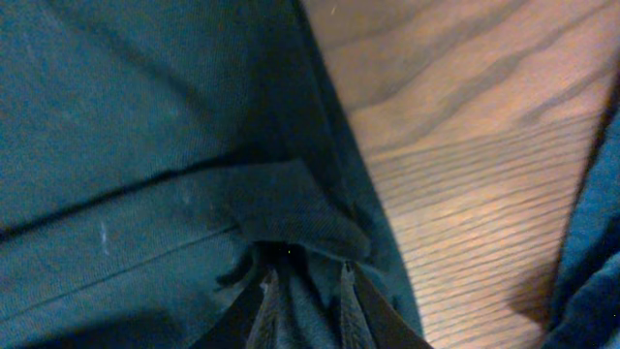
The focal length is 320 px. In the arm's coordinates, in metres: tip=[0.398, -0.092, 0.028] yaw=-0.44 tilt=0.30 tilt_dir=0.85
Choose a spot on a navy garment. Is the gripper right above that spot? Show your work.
Navy garment: pixel (584, 325)
Spot straight below the gripper: (299, 246)
Error right in the image ≈ 0.118 m
Error up in the image ≈ -0.033 m
Image right, in the arm's axes = (cos(yaw), sin(yaw)) = (cos(-0.44), sin(-0.44)) = (0.905, -0.426)
Image up, in the arm's axes = (-sin(yaw), cos(yaw)) = (0.426, 0.905)
Move = error right × image right + error up × image up = 0.118 × (0.905, -0.426) + (-0.033) × (0.426, 0.905) = (0.093, -0.080) m
New position = tip + move = (0.398, -0.092) + (0.093, -0.080) = (0.491, -0.172) m
Length of the move = √(0.093² + (-0.080)²) = 0.123 m
Lined up (within 0.02 m)? 0.123 ≥ 0.02, so no
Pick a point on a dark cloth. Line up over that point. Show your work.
Dark cloth: pixel (184, 174)
Spot straight below the gripper: (299, 246)
Error right in the image ≈ -0.046 m
Error up in the image ≈ 0.030 m
Image right, in the arm's axes = (cos(yaw), sin(yaw)) = (cos(-0.44), sin(-0.44)) = (0.905, -0.426)
Image up, in the arm's axes = (-sin(yaw), cos(yaw)) = (0.426, 0.905)
Move = error right × image right + error up × image up = -0.046 × (0.905, -0.426) + 0.030 × (0.426, 0.905) = (-0.029, 0.047) m
New position = tip + move = (0.398, -0.092) + (-0.029, 0.047) = (0.369, -0.045) m
Length of the move = √((-0.029)² + 0.047²) = 0.055 m
Lined up before moving (within 0.02 m)? 0.055 ≥ 0.02, so no
